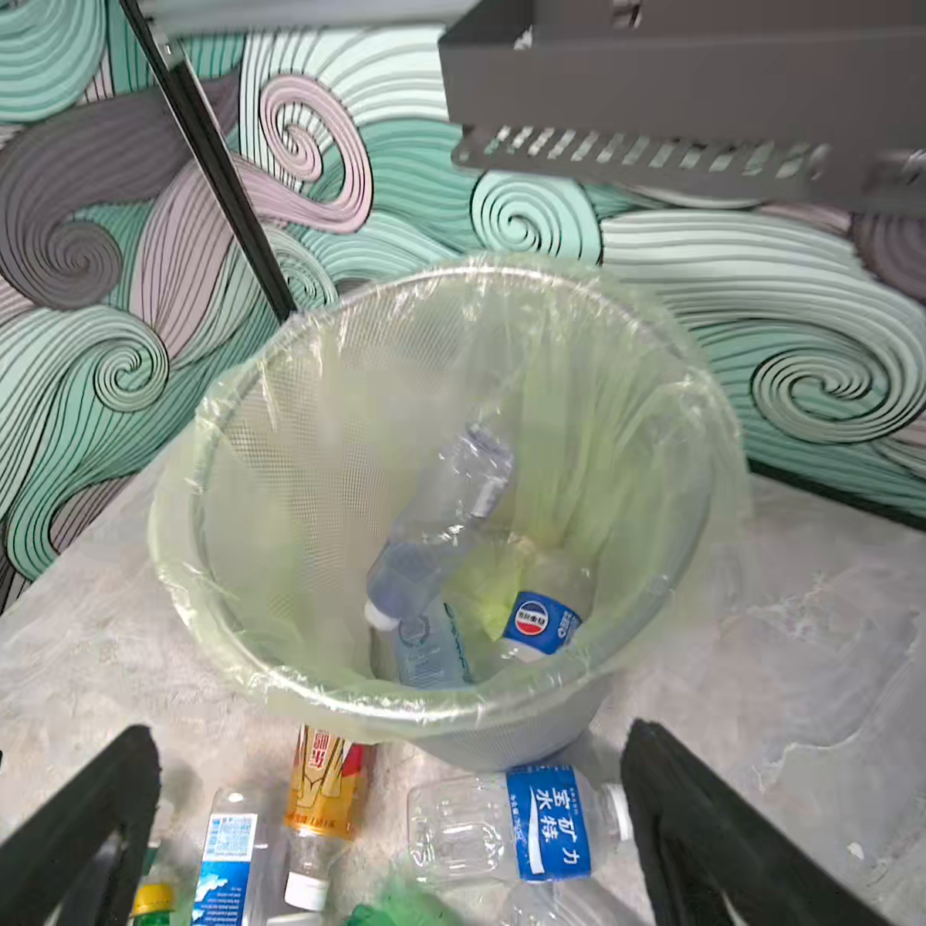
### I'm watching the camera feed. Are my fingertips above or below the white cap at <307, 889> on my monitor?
In the image, the fingertips are above the white cap at <307, 889>.

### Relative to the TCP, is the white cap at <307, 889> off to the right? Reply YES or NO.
NO

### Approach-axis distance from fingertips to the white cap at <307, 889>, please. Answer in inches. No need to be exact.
The white cap at <307, 889>: 6 in.

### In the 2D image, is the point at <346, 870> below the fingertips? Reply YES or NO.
YES.

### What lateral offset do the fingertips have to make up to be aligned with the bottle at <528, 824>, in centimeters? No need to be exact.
Roughly 10 cm to the right for the bottle at <528, 824>.

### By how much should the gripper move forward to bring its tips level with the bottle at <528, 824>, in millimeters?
I'd say 142 mm.

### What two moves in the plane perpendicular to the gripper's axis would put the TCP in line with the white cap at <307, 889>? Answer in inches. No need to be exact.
The in-plane displacement from the gripper axis to the white cap at <307, 889> amounts to 2 in to the left and 13 in down.

